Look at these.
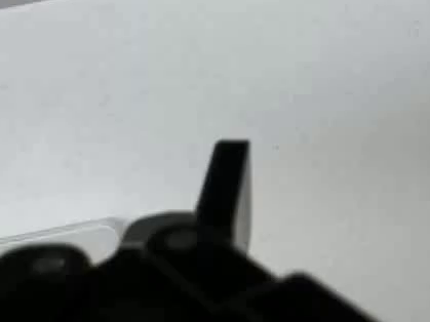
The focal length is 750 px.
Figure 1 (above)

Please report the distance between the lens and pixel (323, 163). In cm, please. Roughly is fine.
roughly 48 cm
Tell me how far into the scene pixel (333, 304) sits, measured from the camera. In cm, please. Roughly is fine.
roughly 9 cm
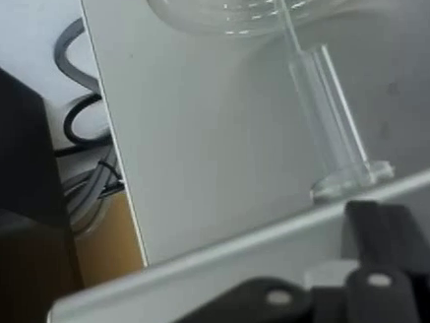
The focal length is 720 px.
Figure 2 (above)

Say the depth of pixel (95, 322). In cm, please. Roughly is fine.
roughly 19 cm
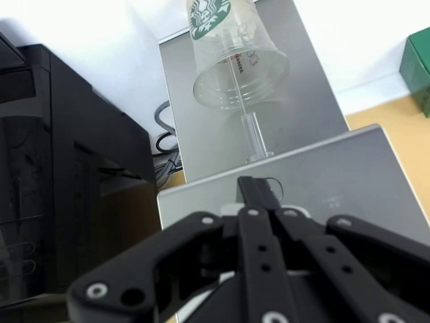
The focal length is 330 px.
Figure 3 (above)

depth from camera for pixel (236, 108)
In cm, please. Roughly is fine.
roughly 37 cm
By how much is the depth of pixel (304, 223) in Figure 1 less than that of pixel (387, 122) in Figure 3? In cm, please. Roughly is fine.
18 cm
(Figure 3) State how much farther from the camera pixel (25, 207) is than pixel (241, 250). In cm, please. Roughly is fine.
roughly 24 cm
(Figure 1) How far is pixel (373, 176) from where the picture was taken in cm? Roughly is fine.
roughly 49 cm
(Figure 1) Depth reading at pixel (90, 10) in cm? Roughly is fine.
roughly 44 cm
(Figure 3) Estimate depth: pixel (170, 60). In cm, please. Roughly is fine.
roughly 43 cm
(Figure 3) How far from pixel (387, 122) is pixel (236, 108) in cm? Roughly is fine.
roughly 46 cm
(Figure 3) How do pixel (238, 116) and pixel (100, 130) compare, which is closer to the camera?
pixel (238, 116)
